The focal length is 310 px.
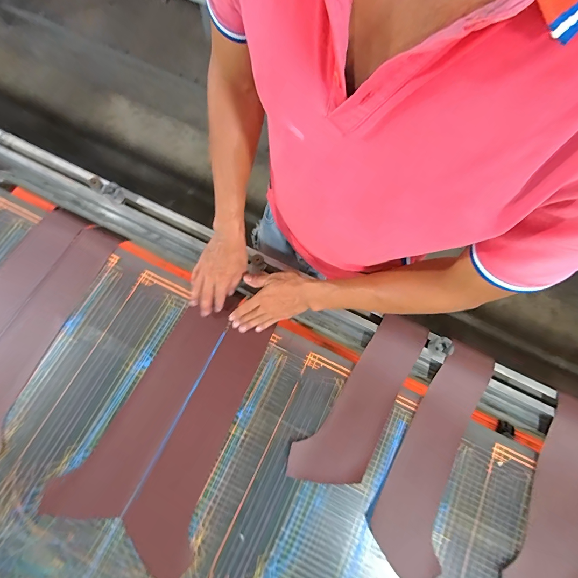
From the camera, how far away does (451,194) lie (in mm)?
234

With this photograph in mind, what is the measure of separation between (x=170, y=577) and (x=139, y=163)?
1602 mm

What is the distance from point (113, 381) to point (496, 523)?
73.4cm

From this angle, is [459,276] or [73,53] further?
[73,53]

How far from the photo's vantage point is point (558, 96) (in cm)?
16.3

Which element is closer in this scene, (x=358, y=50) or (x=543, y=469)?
(x=358, y=50)

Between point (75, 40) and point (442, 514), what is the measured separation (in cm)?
253.2

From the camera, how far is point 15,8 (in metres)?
1.58

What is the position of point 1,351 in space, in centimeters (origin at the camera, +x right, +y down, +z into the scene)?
(-53.8, 11.7, 57.6)

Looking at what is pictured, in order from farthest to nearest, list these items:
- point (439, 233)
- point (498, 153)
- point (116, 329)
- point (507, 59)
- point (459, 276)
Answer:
point (116, 329), point (459, 276), point (439, 233), point (498, 153), point (507, 59)

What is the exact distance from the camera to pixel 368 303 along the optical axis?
0.47m

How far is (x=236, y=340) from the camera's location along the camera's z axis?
66.6cm

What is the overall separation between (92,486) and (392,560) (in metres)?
0.52

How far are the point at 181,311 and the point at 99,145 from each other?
142.0cm

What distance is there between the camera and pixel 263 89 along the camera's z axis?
29.3cm

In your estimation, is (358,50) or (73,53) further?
(73,53)

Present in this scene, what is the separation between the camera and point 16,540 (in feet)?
1.64

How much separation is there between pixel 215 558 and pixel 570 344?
1683mm

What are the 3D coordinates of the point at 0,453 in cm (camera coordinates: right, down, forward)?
(-50.1, 28.6, 53.6)

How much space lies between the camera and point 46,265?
643 millimetres

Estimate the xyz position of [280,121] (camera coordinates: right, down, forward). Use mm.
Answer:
(-9, -165, 304)

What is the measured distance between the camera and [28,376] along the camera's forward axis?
0.57m

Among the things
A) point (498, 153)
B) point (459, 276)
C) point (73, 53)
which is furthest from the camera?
point (73, 53)
